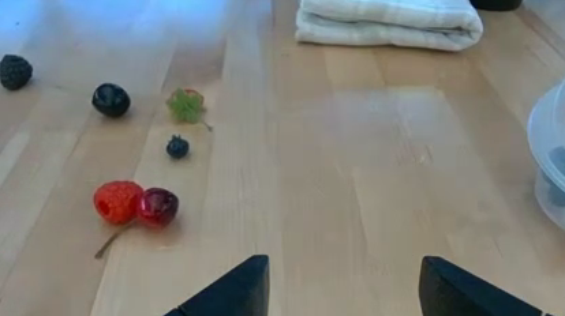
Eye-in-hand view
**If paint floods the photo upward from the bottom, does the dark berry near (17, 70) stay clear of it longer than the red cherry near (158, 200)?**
yes

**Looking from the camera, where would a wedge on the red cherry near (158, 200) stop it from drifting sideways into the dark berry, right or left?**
left

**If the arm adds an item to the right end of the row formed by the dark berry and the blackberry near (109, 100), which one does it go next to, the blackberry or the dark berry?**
the blackberry

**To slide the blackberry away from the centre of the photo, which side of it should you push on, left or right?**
right

